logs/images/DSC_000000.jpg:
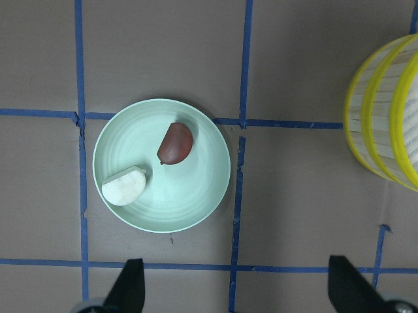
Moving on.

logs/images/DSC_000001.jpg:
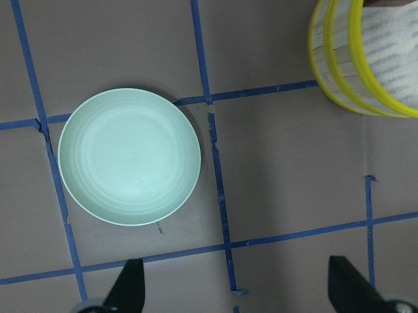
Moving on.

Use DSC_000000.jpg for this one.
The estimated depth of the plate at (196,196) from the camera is 47.2 cm.
